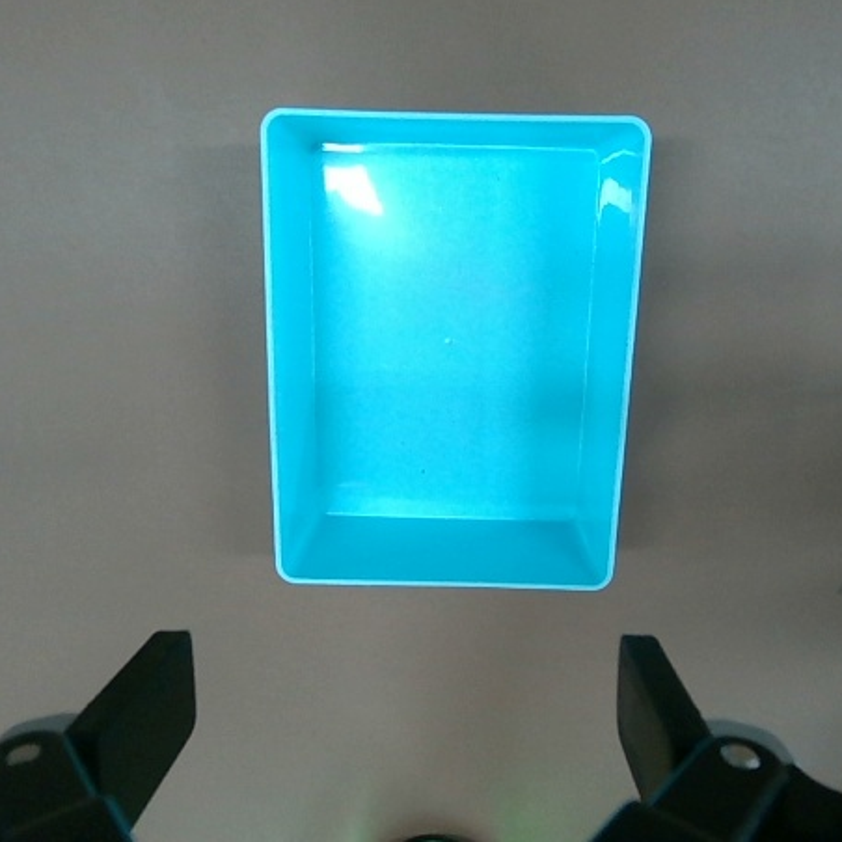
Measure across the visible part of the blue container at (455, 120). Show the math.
Real size ~ 24.5 cm
Opposite edges: (267, 347), (633, 353)
Size in the image = sqrt((633 - 267)**2 + (353 - 347)**2) = 366 px
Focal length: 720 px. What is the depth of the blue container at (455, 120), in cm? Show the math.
Depth = focal length * real size / size in the image = 720 * 24.5 / 366 = 48.2 cm
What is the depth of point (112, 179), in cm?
54.5
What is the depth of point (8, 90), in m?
0.529
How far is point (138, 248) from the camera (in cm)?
55.7
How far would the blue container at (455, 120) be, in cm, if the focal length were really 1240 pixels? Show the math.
Depth = focal length * real size / size in the image = 1240 * 24.5 / 366 = 83.0 cm
